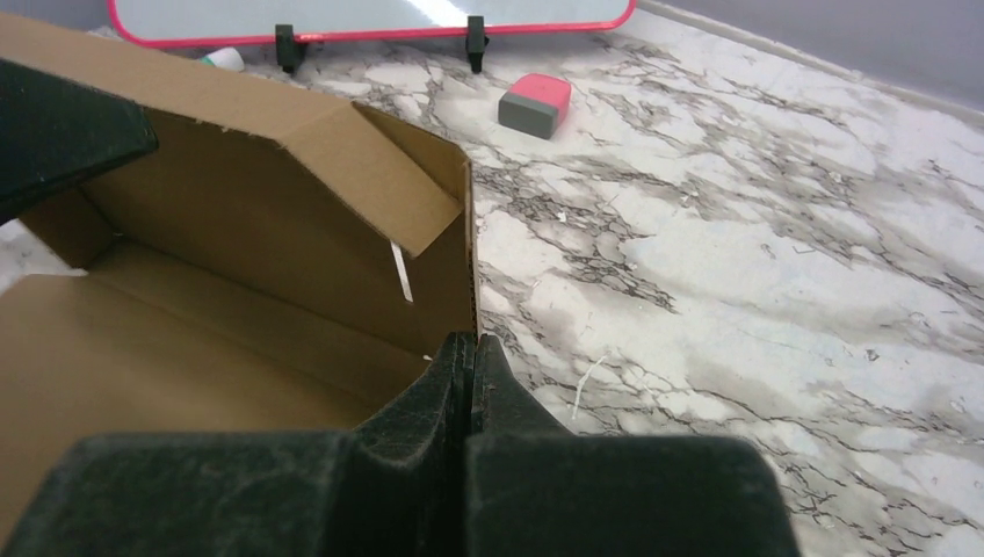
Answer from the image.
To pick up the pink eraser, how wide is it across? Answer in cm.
Maybe 4.7cm.
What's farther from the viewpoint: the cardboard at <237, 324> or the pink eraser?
The pink eraser is deeper.
